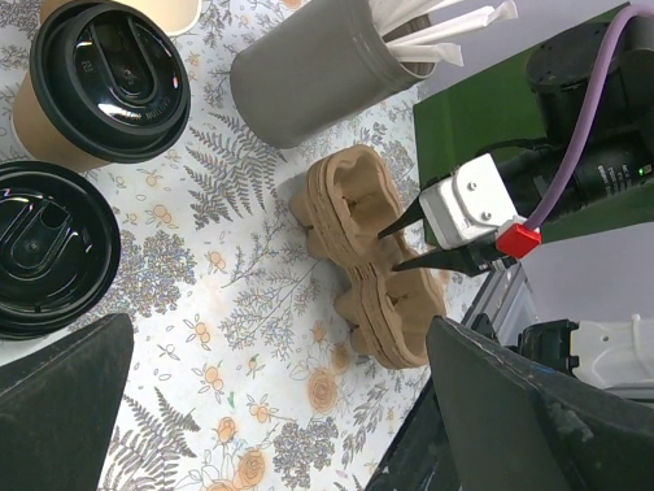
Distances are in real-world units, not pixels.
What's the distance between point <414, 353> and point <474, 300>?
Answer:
About 31.1 centimetres, straight-line.
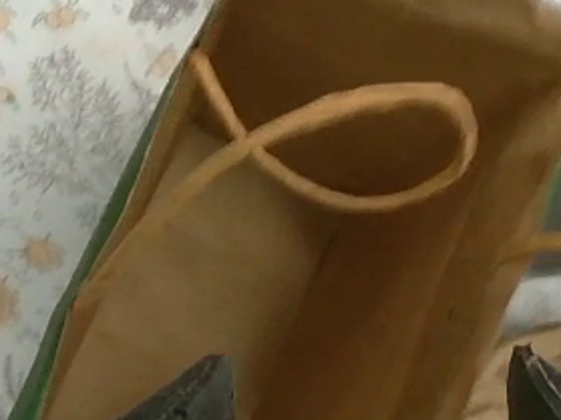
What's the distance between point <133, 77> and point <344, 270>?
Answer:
About 17.0 centimetres, straight-line.
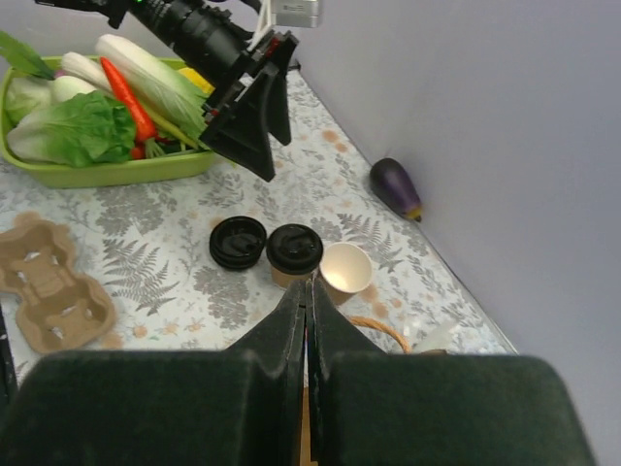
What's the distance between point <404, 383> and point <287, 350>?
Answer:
About 5.0 centimetres, straight-line.
